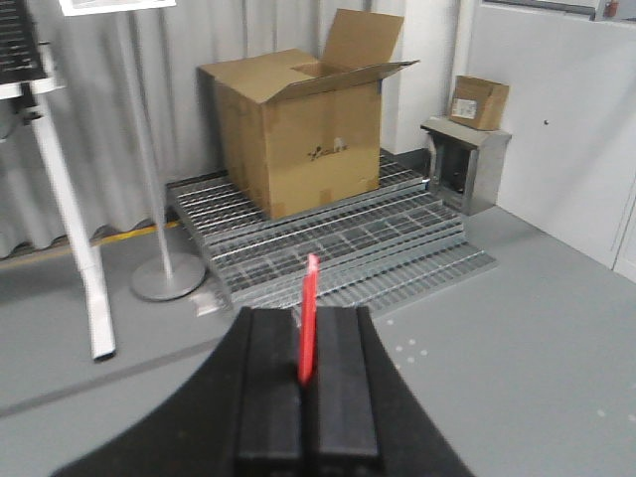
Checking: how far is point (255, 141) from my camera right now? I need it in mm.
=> 1691mm
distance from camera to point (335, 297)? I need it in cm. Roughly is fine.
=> 169cm
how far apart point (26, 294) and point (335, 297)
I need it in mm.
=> 1096mm
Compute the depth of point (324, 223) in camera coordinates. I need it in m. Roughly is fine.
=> 1.84m
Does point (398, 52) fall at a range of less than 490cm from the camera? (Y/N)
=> Y
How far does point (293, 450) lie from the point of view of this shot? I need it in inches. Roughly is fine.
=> 3in
